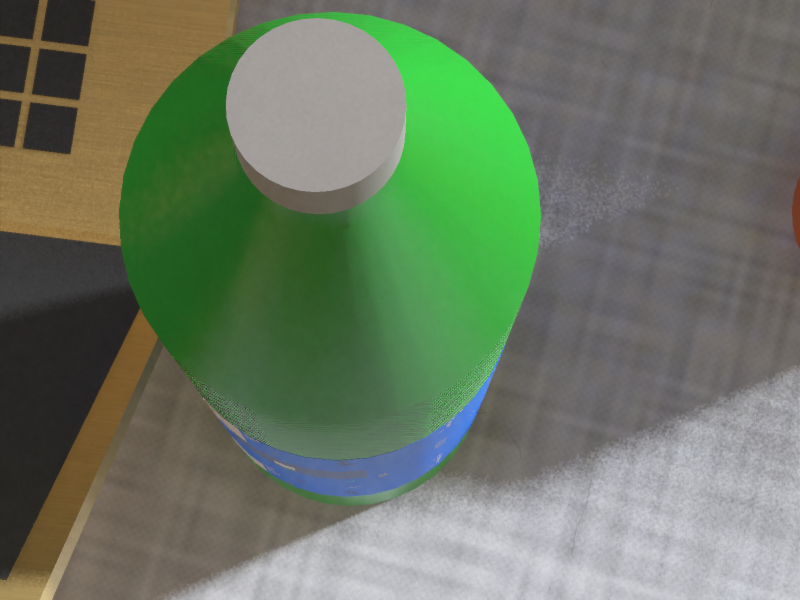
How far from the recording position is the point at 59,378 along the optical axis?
50.3 centimetres

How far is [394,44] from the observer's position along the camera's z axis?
36.4 centimetres

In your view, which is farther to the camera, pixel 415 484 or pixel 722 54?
pixel 722 54

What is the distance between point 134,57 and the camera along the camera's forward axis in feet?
2.02

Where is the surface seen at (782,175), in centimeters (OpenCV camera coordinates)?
(13.1, -4.3, 62.2)

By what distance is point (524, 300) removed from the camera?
613 millimetres

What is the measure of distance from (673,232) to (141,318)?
0.614 ft

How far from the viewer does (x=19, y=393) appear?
492mm

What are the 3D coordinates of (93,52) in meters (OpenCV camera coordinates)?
(-0.104, -0.084, 0.616)

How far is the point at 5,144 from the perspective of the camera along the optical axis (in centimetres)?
60.8

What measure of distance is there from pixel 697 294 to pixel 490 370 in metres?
0.20

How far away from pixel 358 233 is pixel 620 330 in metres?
0.30

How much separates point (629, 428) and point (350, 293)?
0.929 feet

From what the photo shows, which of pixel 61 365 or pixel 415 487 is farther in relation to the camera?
pixel 415 487

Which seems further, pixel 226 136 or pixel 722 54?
pixel 722 54

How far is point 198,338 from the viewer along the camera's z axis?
1.193 ft

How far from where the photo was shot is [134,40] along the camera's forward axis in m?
0.62
